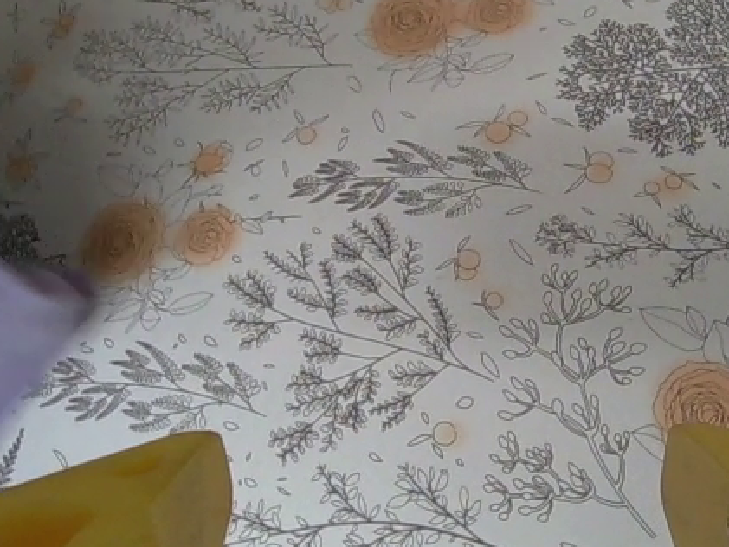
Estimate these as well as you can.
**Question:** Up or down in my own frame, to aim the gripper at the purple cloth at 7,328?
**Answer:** In the gripper's own frame, the vertical direction toward the purple cloth at 7,328 is down.

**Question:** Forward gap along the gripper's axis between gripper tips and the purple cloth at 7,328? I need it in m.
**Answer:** Roughly 0.144 m.

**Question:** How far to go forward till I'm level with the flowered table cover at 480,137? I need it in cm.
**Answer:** About 21.6 cm along the axis.

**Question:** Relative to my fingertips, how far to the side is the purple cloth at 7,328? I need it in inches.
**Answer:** It comes to 6.5 in to the left.

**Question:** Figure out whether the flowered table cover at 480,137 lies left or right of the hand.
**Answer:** Pretty sure it's right.

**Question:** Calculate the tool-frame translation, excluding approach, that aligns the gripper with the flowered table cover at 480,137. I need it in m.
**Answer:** Shift 0.019 m to the right and 0.030 m down.

